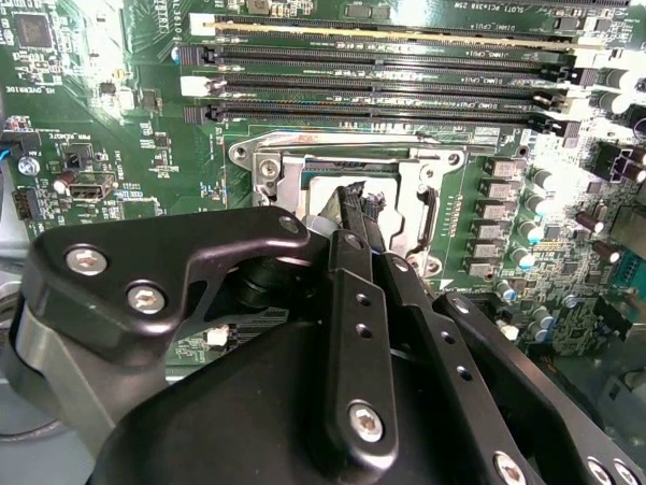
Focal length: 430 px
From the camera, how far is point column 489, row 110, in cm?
Roughly 17.9 cm.
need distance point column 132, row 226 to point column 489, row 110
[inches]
They're about 6.0 in apart.
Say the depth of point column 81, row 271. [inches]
2.8 in, roughly.
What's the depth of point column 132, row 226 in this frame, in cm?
It's about 8.7 cm away.
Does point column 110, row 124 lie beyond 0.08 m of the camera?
Yes
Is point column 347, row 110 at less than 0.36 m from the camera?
Yes
